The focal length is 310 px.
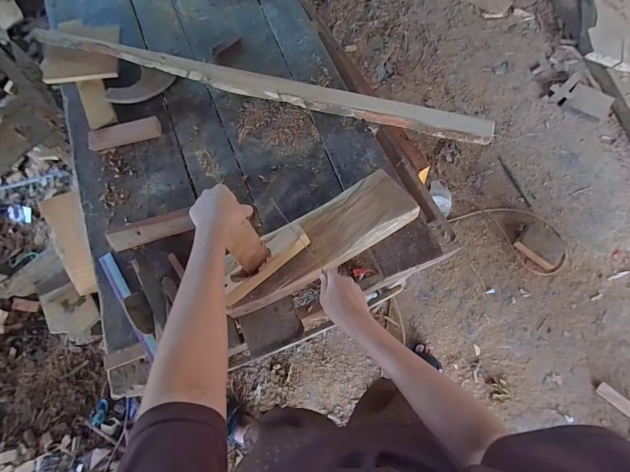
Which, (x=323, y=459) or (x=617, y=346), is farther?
(x=617, y=346)

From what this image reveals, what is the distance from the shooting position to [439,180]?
1.590 metres

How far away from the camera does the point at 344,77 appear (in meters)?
0.950

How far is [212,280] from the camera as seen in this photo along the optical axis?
0.384m

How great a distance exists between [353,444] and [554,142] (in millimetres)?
1912

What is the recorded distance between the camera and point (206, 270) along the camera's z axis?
0.388 meters

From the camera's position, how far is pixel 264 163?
0.825 meters

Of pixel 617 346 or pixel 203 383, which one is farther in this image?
pixel 617 346

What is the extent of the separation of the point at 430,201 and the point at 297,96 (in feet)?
1.540

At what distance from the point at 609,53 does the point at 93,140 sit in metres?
2.538

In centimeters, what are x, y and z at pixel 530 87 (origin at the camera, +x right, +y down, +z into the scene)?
(123.9, -85.3, 178.2)

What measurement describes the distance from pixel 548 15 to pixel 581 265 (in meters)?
1.693

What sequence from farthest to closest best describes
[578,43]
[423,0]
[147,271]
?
1. [423,0]
2. [578,43]
3. [147,271]

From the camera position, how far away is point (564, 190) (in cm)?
155.3

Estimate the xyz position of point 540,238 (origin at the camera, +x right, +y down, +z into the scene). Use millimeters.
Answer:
(1026, 12, 1412)

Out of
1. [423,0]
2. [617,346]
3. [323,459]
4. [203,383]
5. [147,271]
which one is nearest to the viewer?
[203,383]

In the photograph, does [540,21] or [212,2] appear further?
[540,21]

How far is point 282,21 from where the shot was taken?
103.9cm

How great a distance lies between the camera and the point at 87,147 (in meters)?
0.839

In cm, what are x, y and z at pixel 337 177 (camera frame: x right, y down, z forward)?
(5.9, -15.2, 80.5)

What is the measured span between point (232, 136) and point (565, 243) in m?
1.532

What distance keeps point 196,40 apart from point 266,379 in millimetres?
1274

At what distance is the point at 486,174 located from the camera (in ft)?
5.225
